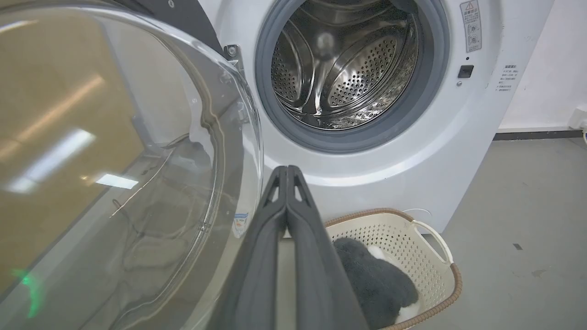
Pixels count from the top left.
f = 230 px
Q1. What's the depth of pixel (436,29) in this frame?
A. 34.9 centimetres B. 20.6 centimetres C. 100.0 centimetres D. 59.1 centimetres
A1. A

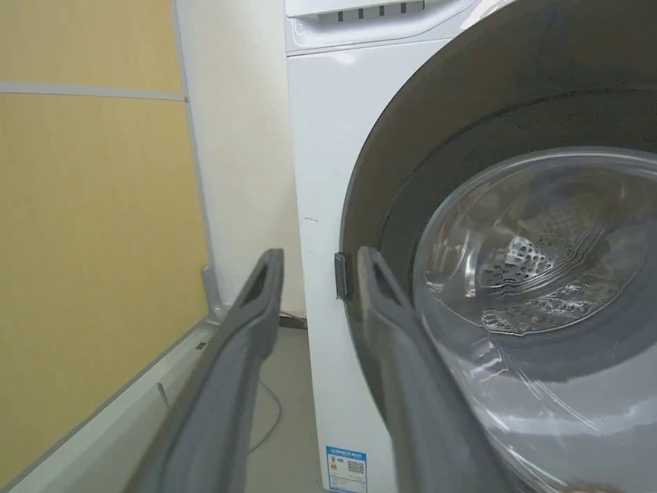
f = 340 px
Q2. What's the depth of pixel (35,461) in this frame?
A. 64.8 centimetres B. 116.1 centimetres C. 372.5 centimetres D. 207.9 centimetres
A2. A

